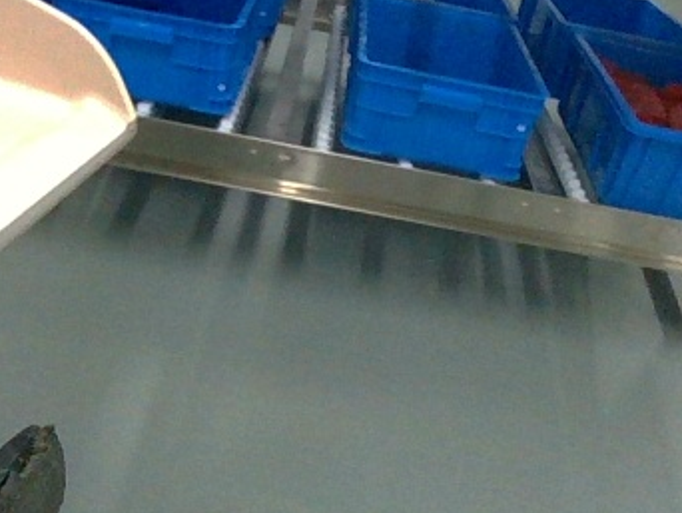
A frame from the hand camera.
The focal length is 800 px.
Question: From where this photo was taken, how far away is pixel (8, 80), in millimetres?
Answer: 303mm

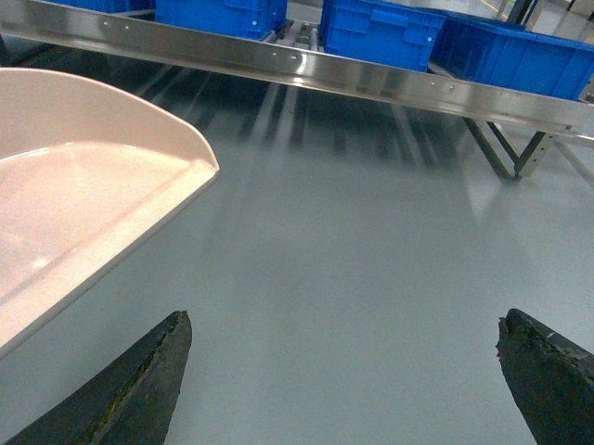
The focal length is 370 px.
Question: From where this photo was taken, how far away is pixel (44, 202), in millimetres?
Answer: 257mm

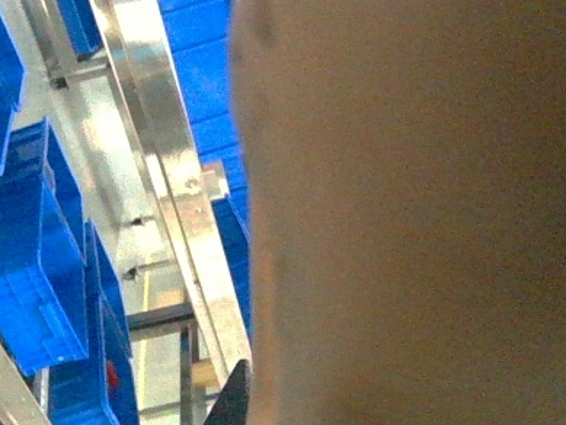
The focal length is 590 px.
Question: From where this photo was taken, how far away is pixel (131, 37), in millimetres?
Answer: 952mm

